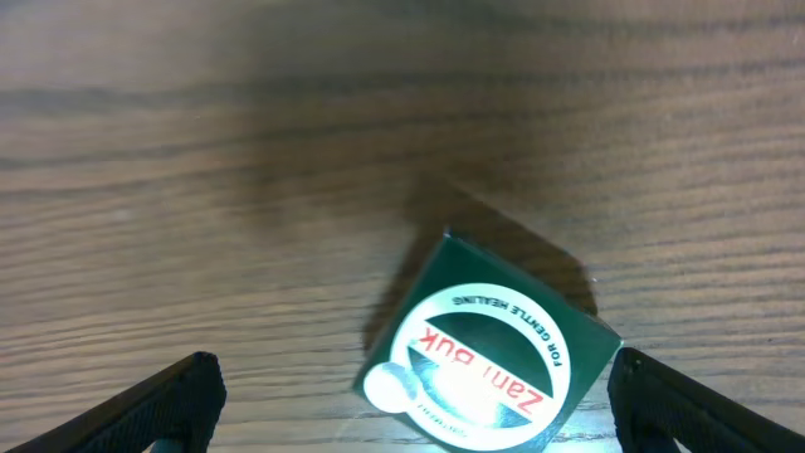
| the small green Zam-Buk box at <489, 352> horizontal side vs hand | right |
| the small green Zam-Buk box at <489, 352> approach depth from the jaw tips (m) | 0.03 |
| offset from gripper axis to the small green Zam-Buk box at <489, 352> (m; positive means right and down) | [0.03, 0.02] |
